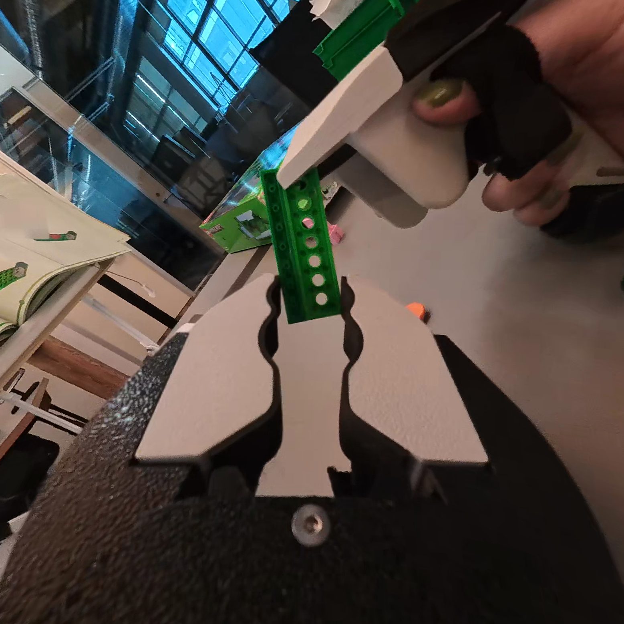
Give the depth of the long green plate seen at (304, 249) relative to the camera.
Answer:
The camera is 12.7 cm from the long green plate seen at (304, 249).
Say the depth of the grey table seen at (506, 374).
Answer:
The grey table seen at (506, 374) sits about 14.6 cm away.
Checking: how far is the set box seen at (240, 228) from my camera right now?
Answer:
Approximately 49.8 cm.
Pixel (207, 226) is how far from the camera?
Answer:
That's 57.8 cm.
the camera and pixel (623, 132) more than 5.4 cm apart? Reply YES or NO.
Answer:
YES.
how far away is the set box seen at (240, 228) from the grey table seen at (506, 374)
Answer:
The distance is about 43.5 cm.
